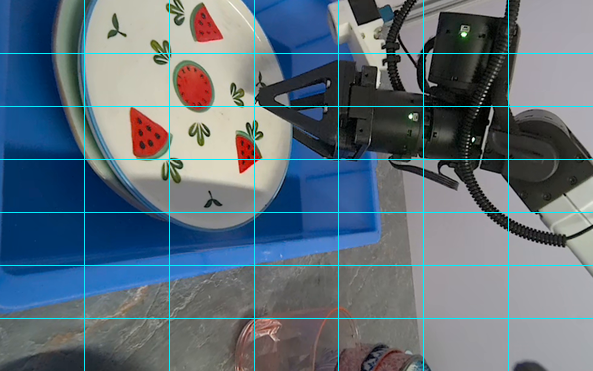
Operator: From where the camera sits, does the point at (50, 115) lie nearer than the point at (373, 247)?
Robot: Yes
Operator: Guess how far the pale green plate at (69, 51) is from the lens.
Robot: The pale green plate at (69, 51) lies at roughly 9.9 inches from the camera.
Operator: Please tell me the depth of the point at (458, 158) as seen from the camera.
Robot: The distance from the camera to the point at (458, 158) is 14.1 inches.
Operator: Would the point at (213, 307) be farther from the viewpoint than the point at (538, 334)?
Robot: No
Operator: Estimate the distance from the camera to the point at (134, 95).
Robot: Seen from the camera, the point at (134, 95) lies at a depth of 11.2 inches.
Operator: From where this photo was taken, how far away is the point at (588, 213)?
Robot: Seen from the camera, the point at (588, 213) lies at a depth of 12.7 inches.
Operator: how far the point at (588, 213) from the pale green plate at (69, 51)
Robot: The direct distance between the point at (588, 213) and the pale green plate at (69, 51) works out to 15.5 inches.
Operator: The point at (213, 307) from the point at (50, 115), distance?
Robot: The distance of the point at (213, 307) from the point at (50, 115) is about 7.6 inches.
